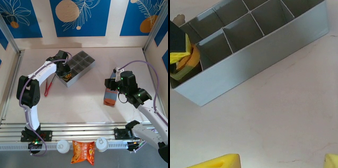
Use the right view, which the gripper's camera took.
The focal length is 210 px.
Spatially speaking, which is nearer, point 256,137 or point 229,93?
point 256,137

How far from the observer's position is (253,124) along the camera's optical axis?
36.8cm

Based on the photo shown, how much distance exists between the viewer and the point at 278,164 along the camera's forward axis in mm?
316

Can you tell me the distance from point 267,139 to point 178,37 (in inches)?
8.54

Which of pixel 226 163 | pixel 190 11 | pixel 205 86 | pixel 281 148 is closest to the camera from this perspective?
pixel 226 163

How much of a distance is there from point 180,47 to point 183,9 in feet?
1.176

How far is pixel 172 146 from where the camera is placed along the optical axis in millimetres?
417

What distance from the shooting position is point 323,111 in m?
0.327

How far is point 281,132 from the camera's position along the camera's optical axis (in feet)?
1.114

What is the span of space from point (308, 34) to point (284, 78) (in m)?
0.093

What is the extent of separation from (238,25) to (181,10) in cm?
32.5

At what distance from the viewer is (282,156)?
1.047 feet

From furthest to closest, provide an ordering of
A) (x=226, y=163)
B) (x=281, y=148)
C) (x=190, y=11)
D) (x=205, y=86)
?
1. (x=190, y=11)
2. (x=205, y=86)
3. (x=281, y=148)
4. (x=226, y=163)

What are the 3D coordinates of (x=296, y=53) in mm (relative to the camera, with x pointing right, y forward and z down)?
(84, 406, -60)

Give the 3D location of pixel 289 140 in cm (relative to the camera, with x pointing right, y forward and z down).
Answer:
(5.6, 32.7, 9.1)

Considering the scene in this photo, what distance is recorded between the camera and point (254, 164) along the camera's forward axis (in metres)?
0.332

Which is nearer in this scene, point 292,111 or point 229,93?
point 292,111

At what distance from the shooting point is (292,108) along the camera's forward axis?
0.353 meters

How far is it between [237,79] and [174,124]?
0.160 meters

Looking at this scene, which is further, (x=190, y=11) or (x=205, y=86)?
(x=190, y=11)

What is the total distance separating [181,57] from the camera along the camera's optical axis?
357 millimetres

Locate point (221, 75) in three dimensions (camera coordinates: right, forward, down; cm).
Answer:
(-5.8, 38.3, -1.5)

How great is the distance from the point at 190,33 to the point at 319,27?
27.5 cm
